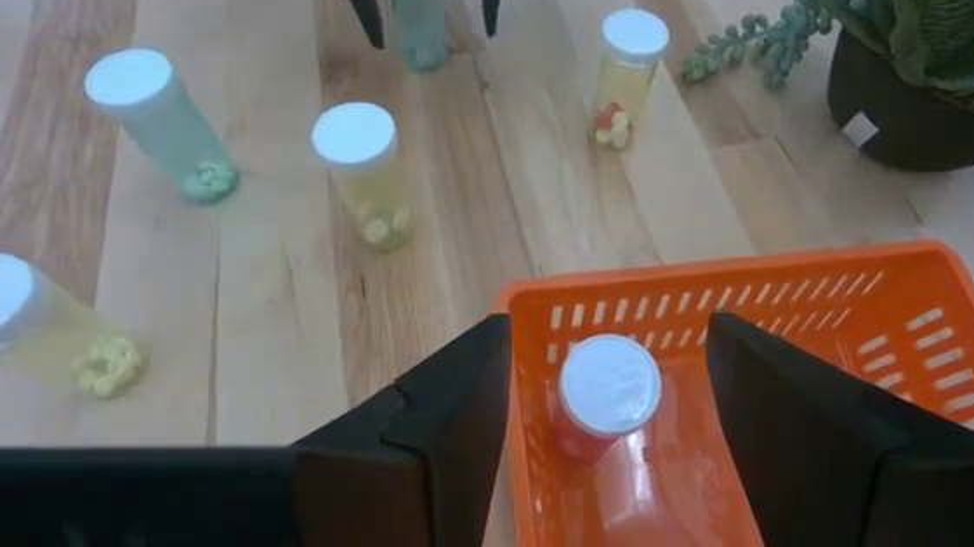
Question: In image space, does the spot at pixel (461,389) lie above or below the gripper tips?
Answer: below

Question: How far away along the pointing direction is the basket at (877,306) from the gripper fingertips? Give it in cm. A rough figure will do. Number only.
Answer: 9

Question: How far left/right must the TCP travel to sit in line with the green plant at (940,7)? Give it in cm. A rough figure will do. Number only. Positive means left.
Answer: -13

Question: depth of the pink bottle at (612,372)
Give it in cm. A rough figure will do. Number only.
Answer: 15

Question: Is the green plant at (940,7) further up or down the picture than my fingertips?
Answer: up

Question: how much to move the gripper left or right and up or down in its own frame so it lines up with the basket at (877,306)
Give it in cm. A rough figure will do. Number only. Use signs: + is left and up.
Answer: (-11, -4)

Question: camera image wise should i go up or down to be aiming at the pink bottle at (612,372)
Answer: down

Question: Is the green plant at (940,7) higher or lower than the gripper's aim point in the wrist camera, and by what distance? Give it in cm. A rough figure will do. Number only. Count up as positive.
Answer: 6

